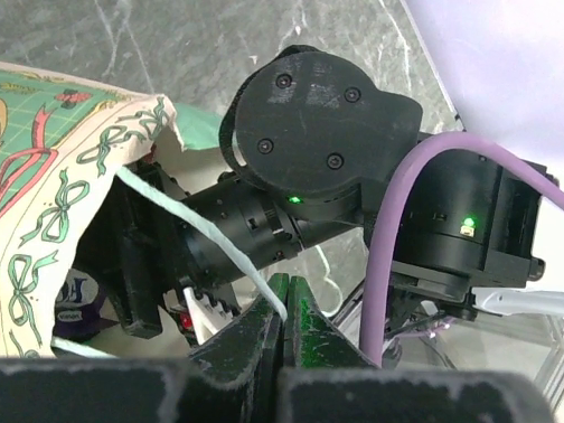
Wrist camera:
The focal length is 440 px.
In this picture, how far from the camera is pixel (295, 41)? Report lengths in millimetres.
Looking through the camera, pixel (295, 41) is about 555mm away.

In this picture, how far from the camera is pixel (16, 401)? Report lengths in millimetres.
Looking through the camera, pixel (16, 401) is about 33mm away.

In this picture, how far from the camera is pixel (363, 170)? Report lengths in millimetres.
Looking through the camera, pixel (363, 170) is about 161mm away.

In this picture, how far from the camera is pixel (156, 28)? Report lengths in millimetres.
Looking through the camera, pixel (156, 28) is about 466mm away.

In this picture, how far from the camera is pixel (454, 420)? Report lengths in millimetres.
Looking through the camera, pixel (454, 420) is about 30mm away.

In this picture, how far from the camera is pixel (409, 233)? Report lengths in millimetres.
Looking through the camera, pixel (409, 233) is about 227mm away.

